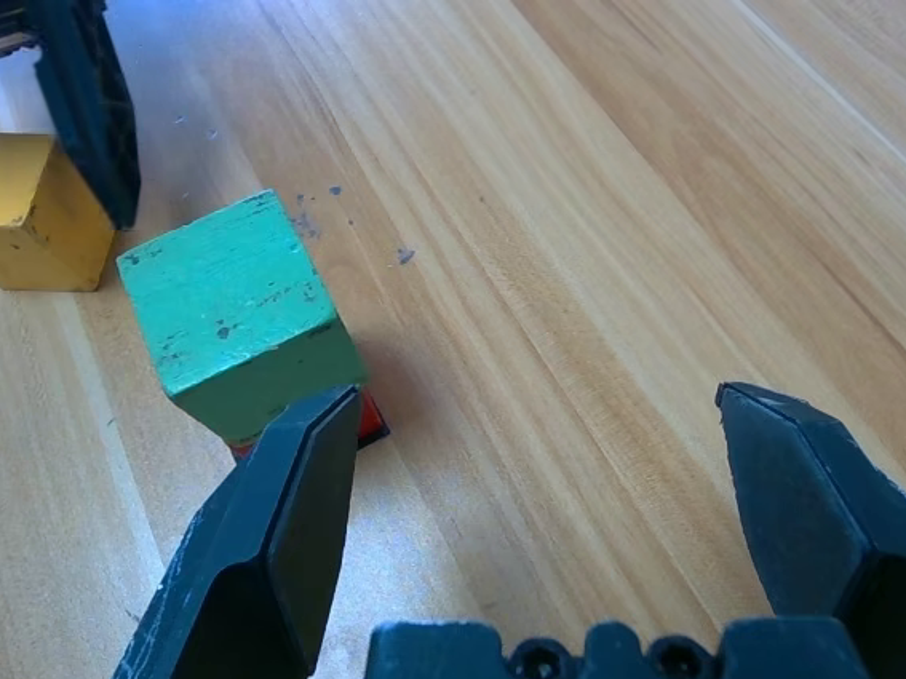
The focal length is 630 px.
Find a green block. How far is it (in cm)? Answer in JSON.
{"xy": [246, 336], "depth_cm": 13.4}
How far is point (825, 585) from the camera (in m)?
0.083
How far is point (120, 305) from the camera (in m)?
0.228
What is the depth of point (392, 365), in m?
0.217
